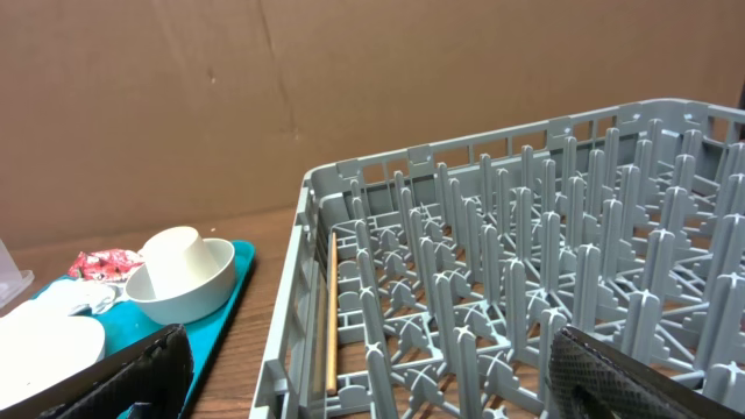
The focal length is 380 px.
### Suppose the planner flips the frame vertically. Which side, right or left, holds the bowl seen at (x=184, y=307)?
left

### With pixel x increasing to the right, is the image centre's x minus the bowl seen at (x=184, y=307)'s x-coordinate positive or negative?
positive

